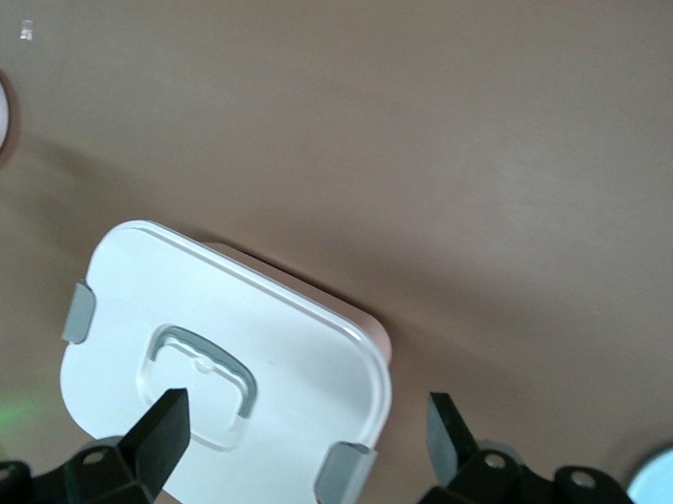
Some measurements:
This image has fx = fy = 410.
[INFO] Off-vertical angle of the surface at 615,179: 90 degrees
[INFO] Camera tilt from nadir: 20 degrees
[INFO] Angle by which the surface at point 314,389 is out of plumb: 88 degrees
